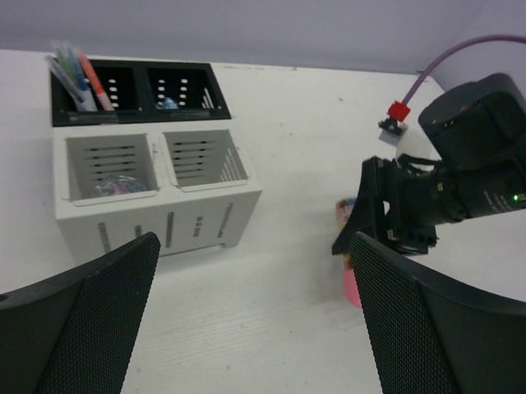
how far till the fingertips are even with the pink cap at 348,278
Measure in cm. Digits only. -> 9.6
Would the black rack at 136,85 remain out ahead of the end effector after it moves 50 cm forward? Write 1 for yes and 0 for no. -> 0
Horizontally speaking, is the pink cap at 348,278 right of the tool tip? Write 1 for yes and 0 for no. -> 1
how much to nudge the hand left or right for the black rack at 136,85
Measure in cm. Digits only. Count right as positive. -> -14.3
